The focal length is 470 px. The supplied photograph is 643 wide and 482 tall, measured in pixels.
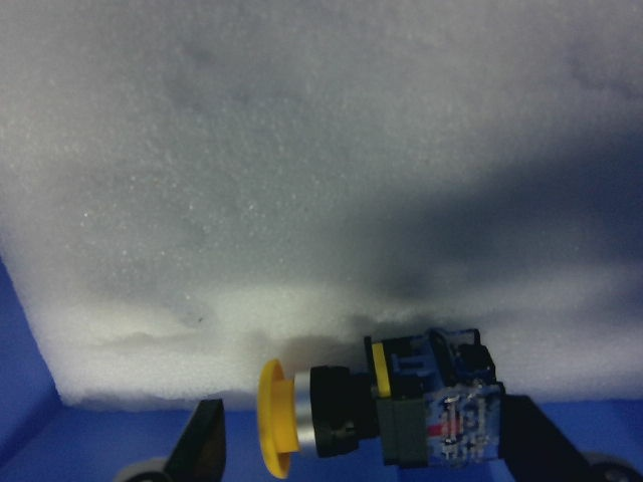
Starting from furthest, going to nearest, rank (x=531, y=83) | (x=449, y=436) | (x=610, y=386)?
(x=610, y=386) → (x=449, y=436) → (x=531, y=83)

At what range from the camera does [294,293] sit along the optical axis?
16.3 centimetres

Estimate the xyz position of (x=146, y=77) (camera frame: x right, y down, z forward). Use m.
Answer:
(-0.051, -0.047, 0.133)

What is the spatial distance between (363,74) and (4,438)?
184 mm

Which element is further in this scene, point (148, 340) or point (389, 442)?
point (148, 340)

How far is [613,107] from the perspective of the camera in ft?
0.426

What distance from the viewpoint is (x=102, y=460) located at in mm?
179

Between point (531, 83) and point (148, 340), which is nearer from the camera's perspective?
point (531, 83)

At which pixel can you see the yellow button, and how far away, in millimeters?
[383, 416], 147 millimeters

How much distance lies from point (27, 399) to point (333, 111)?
161 mm

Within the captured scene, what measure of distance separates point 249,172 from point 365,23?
0.176 feet

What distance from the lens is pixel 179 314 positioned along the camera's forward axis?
17.0cm

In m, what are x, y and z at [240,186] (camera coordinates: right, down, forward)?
(-0.026, -0.018, 0.146)

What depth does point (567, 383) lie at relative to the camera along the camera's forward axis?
174mm

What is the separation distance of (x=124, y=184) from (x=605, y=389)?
0.186 metres

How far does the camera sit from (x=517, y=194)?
14.3cm

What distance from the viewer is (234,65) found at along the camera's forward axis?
0.428ft

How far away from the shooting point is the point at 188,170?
0.475ft
